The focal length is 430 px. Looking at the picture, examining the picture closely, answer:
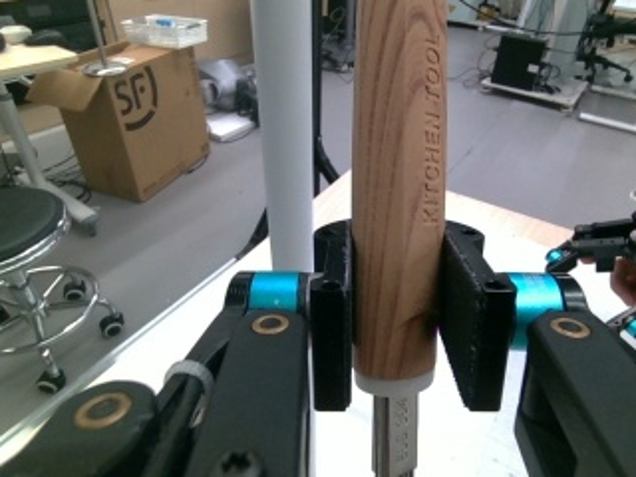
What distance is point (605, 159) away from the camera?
2.356 metres

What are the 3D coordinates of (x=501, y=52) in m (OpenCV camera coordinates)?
(1.317, -1.332, 2.978)

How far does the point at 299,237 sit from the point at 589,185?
2.406 metres

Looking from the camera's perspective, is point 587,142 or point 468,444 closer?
point 468,444

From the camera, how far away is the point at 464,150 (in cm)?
237.5

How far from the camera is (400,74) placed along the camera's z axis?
0.088 m

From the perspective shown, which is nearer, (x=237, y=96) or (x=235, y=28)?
(x=237, y=96)

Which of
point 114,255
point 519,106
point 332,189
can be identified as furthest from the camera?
point 519,106

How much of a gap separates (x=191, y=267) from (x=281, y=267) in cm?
145.4

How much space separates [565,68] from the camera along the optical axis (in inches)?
124.71

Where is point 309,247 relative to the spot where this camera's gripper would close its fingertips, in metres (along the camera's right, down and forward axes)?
(-0.023, -0.004, 0.070)

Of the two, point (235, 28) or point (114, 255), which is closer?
point (114, 255)

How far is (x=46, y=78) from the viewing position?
62.68 inches

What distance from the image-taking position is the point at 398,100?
0.088 metres

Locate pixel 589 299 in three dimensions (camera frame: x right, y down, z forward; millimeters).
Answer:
(371, 83, 559)

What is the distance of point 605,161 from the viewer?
2.340 m

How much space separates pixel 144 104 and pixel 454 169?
4.794 ft

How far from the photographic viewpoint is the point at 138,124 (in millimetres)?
1735

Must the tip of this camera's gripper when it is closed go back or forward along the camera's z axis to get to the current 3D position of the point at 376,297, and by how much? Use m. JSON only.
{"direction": "back", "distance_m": 0.030}

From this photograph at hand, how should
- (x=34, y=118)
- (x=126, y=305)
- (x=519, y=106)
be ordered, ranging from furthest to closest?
(x=519, y=106), (x=34, y=118), (x=126, y=305)

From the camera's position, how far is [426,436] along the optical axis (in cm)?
41.2

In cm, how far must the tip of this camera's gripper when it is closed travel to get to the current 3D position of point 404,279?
3.2

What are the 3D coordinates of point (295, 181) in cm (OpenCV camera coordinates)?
(-0.8, -2.1, 16.4)

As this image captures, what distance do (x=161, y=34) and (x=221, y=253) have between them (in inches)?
37.58

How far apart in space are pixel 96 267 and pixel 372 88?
1.664m

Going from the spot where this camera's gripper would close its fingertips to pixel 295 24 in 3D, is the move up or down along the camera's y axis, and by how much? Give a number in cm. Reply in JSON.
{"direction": "up", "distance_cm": 7.5}

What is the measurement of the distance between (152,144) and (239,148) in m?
0.574
